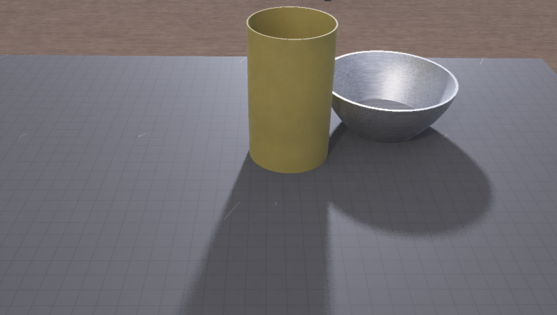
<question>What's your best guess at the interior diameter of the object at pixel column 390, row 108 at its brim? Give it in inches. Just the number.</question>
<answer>4.5</answer>
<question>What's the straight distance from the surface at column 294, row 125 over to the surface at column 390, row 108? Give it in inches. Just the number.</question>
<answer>5.5</answer>
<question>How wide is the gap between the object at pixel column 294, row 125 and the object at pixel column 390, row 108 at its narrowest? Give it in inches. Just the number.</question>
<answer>0.2</answer>
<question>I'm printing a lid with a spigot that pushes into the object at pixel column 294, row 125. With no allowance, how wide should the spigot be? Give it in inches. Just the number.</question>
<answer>2.5</answer>
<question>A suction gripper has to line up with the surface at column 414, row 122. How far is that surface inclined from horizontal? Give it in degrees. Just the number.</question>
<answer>67</answer>
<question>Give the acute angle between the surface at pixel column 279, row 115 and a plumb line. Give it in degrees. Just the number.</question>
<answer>0</answer>
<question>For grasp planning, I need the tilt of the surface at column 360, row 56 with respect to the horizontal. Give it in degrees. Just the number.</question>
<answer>78</answer>
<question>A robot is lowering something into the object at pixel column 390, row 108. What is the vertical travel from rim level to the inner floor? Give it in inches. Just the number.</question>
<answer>1.6</answer>
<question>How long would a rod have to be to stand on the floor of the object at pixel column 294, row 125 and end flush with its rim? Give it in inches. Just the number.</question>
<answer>4.2</answer>
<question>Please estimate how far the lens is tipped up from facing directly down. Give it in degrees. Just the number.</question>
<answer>56</answer>
